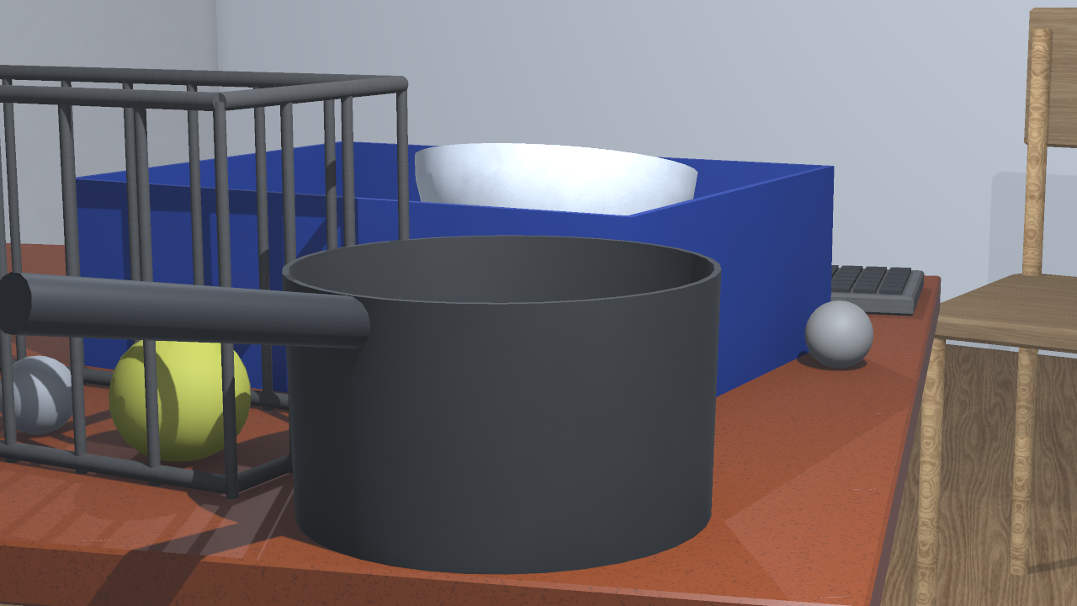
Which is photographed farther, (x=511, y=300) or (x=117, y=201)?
(x=117, y=201)

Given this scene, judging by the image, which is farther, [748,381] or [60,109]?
[748,381]

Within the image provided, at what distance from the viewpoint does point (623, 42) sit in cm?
493.0

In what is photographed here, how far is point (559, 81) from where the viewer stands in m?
5.058

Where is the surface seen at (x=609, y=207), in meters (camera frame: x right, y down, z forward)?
(0.043, -0.058, 1.114)

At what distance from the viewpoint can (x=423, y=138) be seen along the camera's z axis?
534.3cm

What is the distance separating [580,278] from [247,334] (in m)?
0.260

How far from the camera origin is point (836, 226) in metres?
4.667

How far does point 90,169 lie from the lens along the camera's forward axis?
5340 millimetres

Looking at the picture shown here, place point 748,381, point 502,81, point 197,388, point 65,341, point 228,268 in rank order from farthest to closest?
1. point 502,81
2. point 65,341
3. point 748,381
4. point 197,388
5. point 228,268

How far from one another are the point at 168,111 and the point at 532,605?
16.390 feet

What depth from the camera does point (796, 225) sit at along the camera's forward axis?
3.873 ft

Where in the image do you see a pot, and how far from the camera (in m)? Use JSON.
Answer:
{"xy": [462, 390], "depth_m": 0.756}

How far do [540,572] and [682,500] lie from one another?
7.6cm

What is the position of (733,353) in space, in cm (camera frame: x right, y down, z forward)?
(11.7, 3.0, 110.8)

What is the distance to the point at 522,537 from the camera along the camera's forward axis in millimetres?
768

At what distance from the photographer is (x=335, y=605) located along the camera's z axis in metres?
0.784

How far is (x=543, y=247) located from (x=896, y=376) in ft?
1.016
